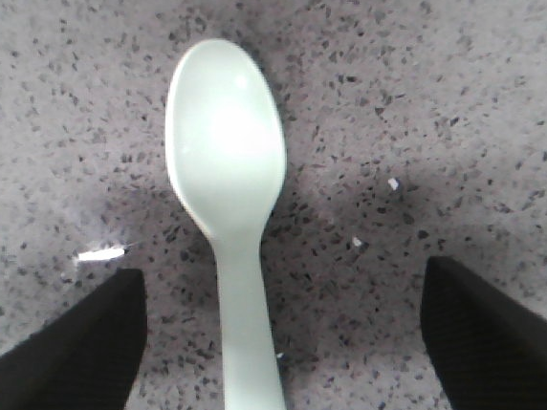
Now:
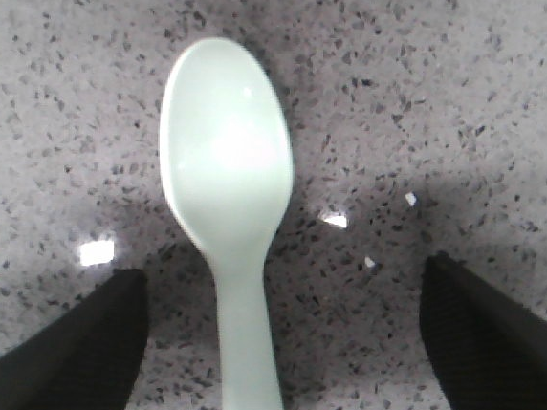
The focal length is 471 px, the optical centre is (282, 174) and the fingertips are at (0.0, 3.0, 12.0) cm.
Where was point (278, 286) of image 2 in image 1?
[274, 264]
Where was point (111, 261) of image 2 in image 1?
[120, 242]
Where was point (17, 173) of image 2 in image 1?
[35, 162]
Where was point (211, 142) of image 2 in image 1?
[212, 132]
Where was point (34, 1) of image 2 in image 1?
[53, 8]
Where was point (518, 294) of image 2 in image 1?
[494, 271]
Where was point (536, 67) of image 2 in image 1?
[503, 64]
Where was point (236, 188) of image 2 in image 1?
[235, 174]
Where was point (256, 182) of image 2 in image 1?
[253, 168]
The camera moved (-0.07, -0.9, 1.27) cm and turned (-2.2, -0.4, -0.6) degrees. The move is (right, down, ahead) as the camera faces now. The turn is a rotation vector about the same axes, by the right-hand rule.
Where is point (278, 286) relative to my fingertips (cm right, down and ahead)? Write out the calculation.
Match in image 1: (274, 264)
Lens distortion: small
Corrected for the turn = (274, 264) rotated by (2.2, 0.4, 0.6) degrees = (276, 245)
Parallax in y = 245 - 286 = -41 px
Pixels from centre = 245 - 174 = 71 px
Depth = (focal length × move down - pixels from centre × move ahead) / parallax = (471 × (-0.9) - 71 × 1.27) / (-41) = (-423.9 - 90.17) / (-41) = -514.07 / (-41) = 12.5 cm
Right of the camera = (x - centre x) × depth / focal length = (278 - 282) × 12.5 / 471 = -0.1 cm
Down from the camera = (y - centre y) × depth / focal length = (286 - 174) × 12.5 / 471 = 3.0 cm
Offset = (right, down, depth) - fingertips = (-0.1, 3.0, 12.5) - (0.0, 3.0, 12.0) = (-0.1, 0.0, 0.5) cm
Would the fingertips close on that exact spot? yes
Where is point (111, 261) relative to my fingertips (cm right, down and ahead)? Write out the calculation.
Match in image 1: (120, 242)
Lens distortion: small
Corrected for the turn = (120, 242) rotated by (2.2, 0.4, 0.6) degrees = (124, 222)
Parallax in y = 222 - 261 = -39 px
Pixels from centre = 222 - 174 = 48 px
Depth = (focal length × move down - pixels from centre × move ahead) / parallax = (471 × (-0.9) - 48 × 1.27) / (-39) = (-423.9 - 60.96) / (-39) = -484.86 / (-39) = 12.4 cm
Right of the camera = (x - centre x) × depth / focal length = (111 - 282) × 12.4 / 471 = -4.5 cm
Down from the camera = (y - centre y) × depth / focal length = (261 - 174) × 12.4 / 471 = 2.3 cm
Offset = (right, down, depth) - fingertips = (-4.5, 2.3, 12.4) - (0.0, 3.0, 12.0) = (-4.5, -0.7, 0.4) cm
Would the fingertips close on that exact spot? maybe
